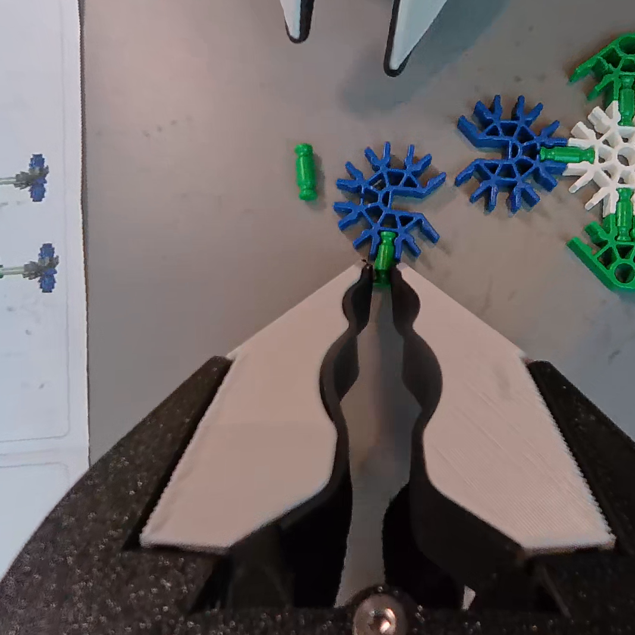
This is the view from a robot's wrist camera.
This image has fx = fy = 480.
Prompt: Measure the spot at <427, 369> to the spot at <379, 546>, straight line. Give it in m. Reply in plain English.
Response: They're about 0.077 m apart.

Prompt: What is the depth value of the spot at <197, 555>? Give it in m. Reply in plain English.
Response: Looks like 0.066 m.

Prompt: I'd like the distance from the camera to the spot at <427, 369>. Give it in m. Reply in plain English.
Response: About 0.099 m from the camera.

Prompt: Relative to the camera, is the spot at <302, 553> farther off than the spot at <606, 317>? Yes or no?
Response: no

